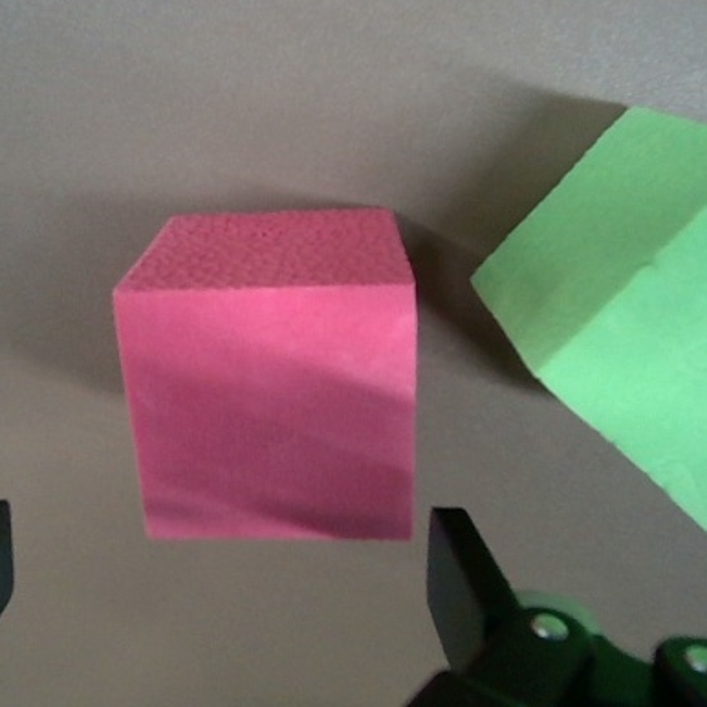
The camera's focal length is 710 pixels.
What's the move from fingertips to the green cube seen at (673, 314), per gripper axis?
8.7 cm to the right, 5.7 cm up and 2.6 cm back
